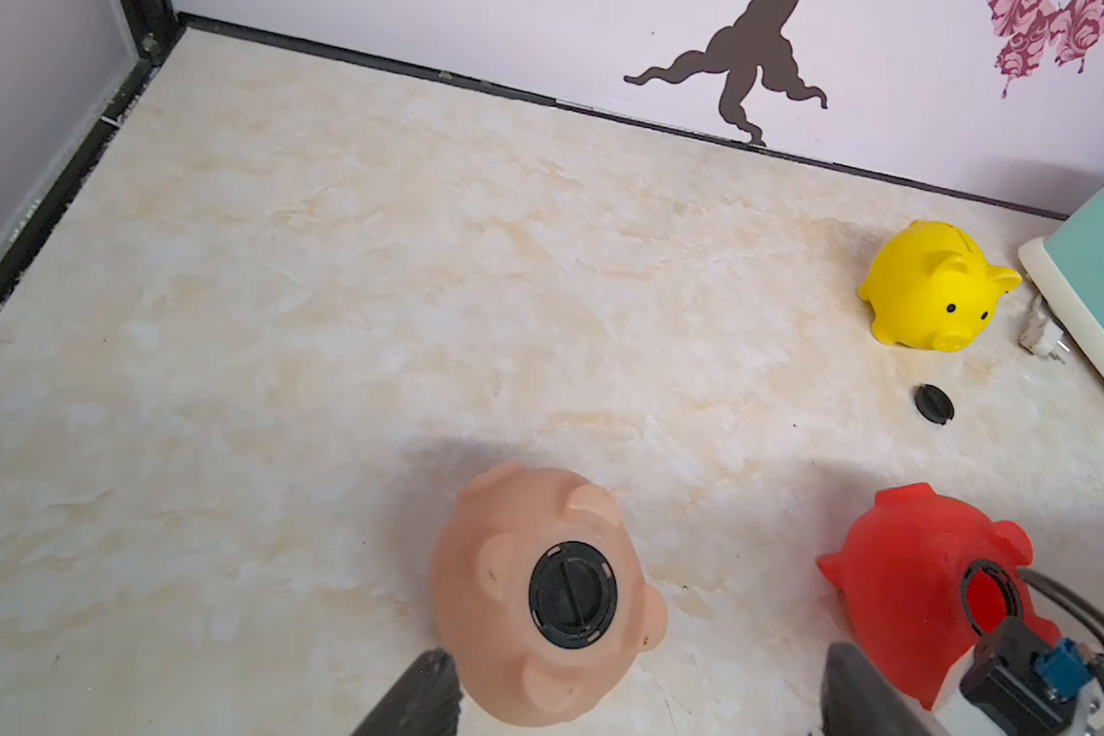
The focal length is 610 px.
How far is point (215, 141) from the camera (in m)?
0.494
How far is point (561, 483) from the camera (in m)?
0.306
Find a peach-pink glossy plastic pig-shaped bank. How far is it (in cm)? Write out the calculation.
Location: (548, 594)
Edge pixels: (440, 638), (632, 546)
Size in pixels = sqrt((632 - 440)**2 + (638 - 546)**2) = 213 px
Real size ~ 9.8 cm
Depth = focal length * real size / size in pixels = 610 * 9.8 / 213 = 28.1 cm
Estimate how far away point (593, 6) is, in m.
0.626
